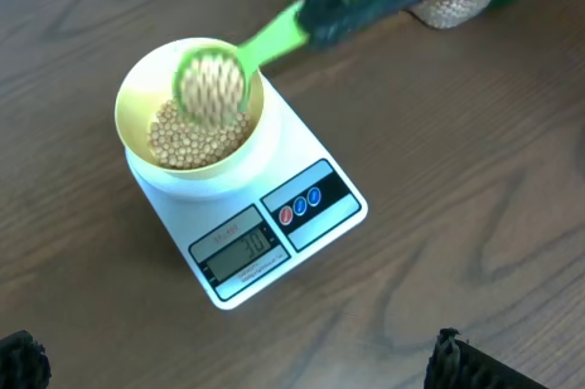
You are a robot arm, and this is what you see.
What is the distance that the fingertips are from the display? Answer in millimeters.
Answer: 244
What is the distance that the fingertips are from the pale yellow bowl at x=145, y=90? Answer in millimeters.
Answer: 298
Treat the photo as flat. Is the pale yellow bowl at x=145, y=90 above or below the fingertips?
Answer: above
